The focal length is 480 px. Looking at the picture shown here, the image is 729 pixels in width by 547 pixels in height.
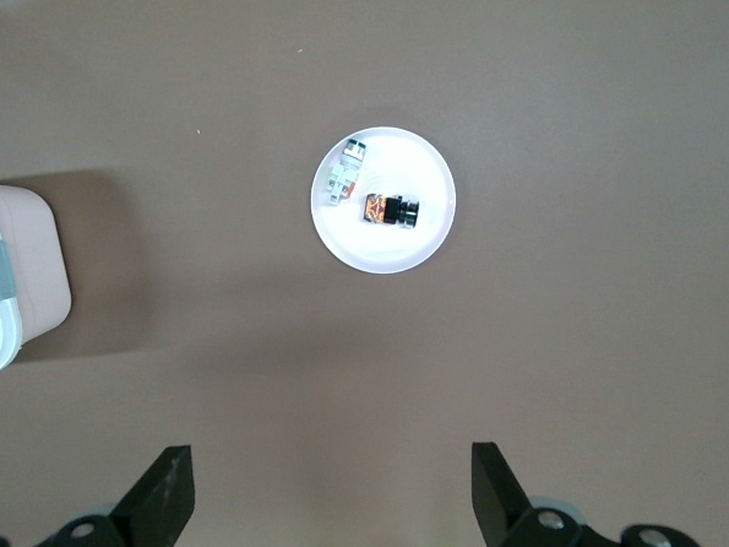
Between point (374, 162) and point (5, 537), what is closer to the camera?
point (374, 162)

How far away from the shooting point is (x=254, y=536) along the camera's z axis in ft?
2.316

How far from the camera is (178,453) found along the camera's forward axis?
0.488 feet

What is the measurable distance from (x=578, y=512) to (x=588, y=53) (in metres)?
0.618

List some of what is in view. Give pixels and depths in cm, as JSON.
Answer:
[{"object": "switch", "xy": [391, 210], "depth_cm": 59.5}, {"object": "plate", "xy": [373, 255], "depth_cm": 62.7}]

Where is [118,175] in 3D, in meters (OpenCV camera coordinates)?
(-0.330, -0.131, 0.633)

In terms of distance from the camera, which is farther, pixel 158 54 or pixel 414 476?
pixel 414 476

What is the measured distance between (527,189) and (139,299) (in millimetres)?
545

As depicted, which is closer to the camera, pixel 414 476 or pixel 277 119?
pixel 277 119

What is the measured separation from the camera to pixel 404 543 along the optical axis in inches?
27.33

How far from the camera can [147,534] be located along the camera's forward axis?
0.385ft

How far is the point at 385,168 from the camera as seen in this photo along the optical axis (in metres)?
0.610

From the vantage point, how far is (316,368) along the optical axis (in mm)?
659

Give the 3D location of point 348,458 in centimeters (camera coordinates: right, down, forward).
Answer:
(-2.3, 26.6, 67.7)

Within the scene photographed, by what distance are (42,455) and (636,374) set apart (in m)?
0.868

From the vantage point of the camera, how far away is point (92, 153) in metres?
0.630

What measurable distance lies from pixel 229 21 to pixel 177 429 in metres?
0.562

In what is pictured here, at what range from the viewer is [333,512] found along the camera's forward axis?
69.2 centimetres
